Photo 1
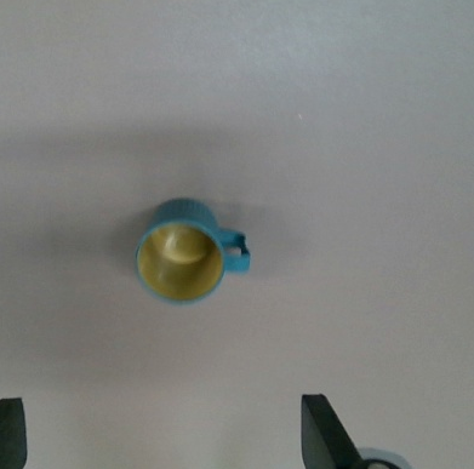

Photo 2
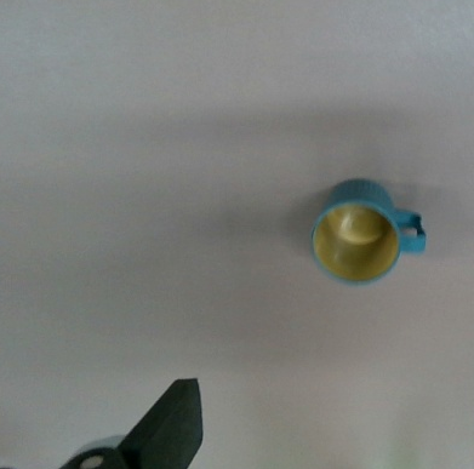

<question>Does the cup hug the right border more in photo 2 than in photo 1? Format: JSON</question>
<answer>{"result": "yes"}</answer>
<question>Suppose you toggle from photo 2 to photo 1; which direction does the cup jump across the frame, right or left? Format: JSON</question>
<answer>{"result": "left"}</answer>
